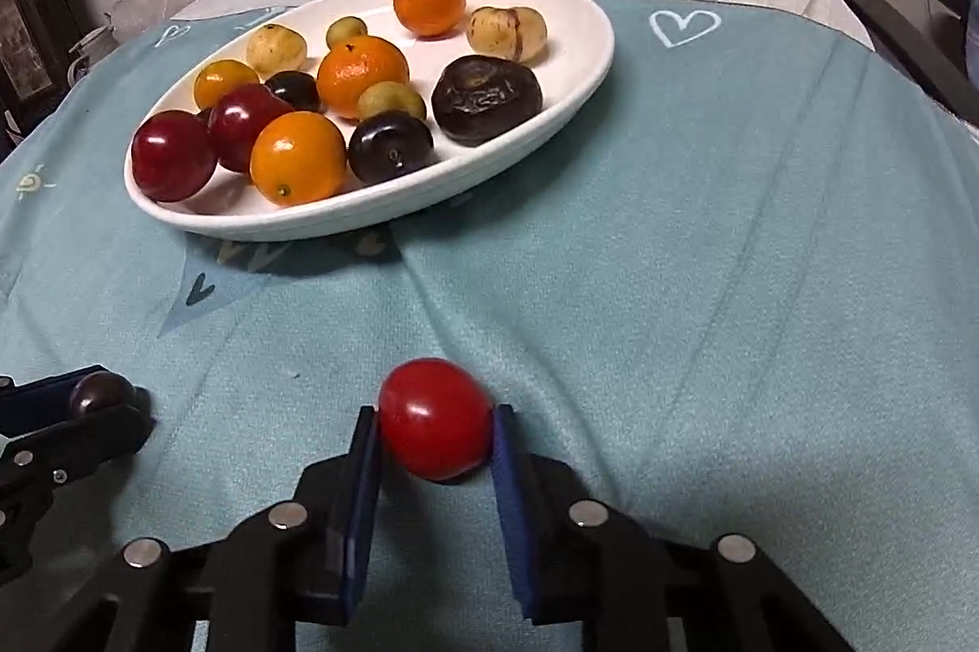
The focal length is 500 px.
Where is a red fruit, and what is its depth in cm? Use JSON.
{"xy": [435, 415], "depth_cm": 11.1}
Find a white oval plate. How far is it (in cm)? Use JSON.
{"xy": [260, 219], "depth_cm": 15.1}
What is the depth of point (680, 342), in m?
0.122
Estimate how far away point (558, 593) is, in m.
0.063
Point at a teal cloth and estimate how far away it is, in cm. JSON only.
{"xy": [788, 306], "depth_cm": 11.2}
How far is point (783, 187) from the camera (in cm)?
13.3
